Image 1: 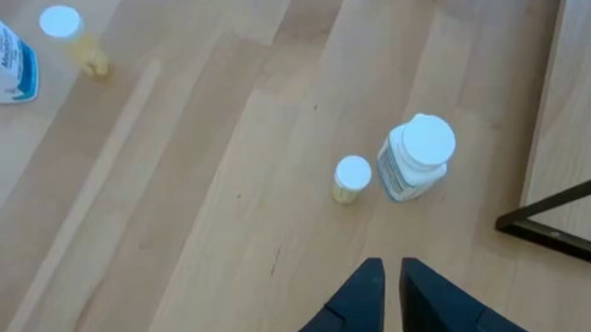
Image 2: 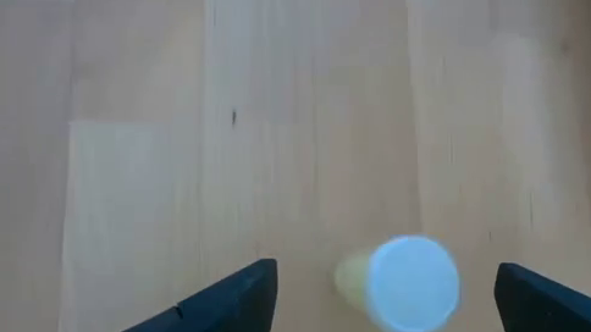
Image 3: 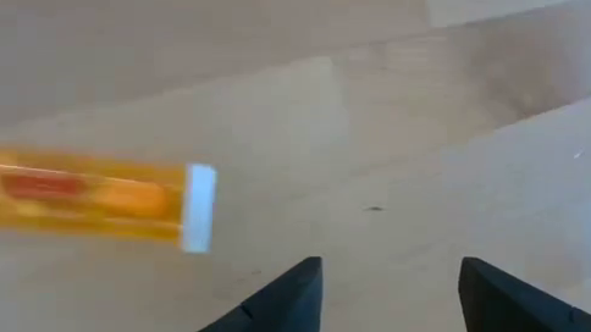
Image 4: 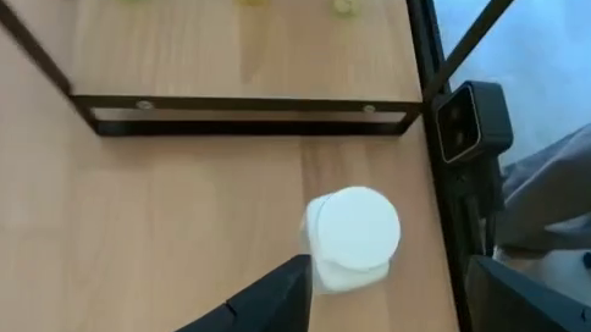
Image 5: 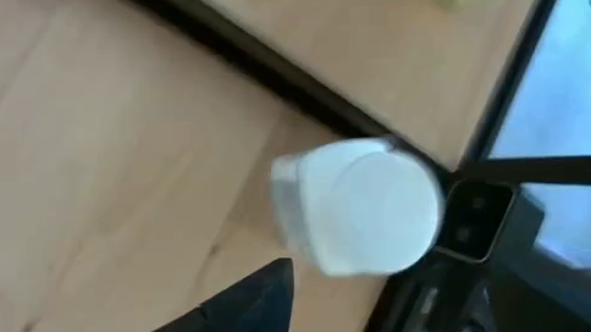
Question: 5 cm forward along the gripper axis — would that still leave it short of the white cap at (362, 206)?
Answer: No

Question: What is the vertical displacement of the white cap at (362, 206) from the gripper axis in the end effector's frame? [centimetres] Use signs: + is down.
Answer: -1

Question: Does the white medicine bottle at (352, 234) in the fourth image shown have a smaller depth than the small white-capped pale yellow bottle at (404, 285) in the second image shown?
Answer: No

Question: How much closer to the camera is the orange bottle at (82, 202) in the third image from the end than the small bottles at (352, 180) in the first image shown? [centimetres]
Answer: 18

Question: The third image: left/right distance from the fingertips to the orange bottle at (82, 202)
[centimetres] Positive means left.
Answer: 9

